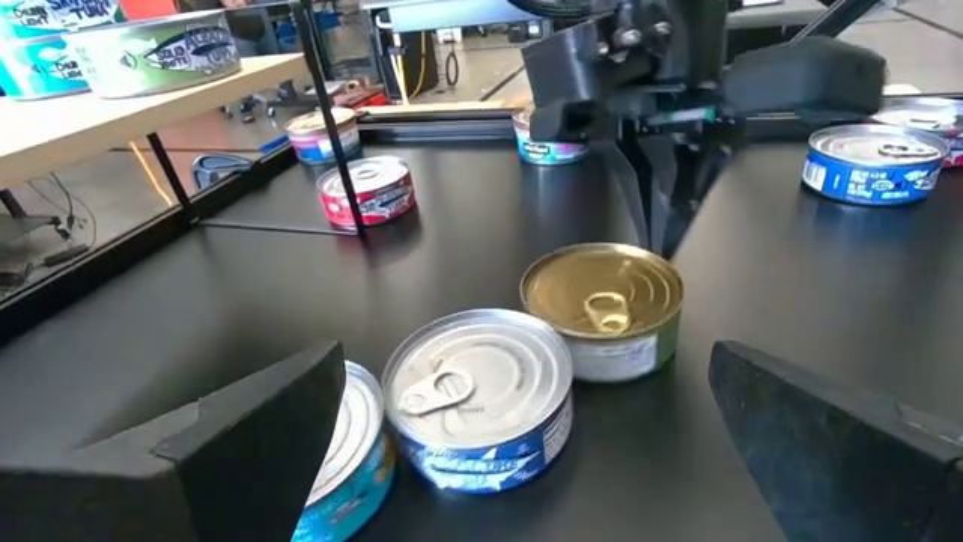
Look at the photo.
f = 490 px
**Suppose a toy car drives from the green-labelled can at 169,53 straight to the photo's left side. Does it have to cross the middle of the photo?**
no

**If the picture were rotated 270 degrees clockwise, would the teal-sided can at 41,74 appear below or above the silver pull-tab lid at 423,398?**
below

**If a scanner read this picture from top to bottom, which of the teal-sided can at 41,74 or the silver pull-tab lid at 423,398 would get scanned last?**
the silver pull-tab lid

**Which way would a fan aimed from the silver pull-tab lid at 423,398 at the teal-sided can at 41,74 push the air, right or left as seen by the camera?**
left

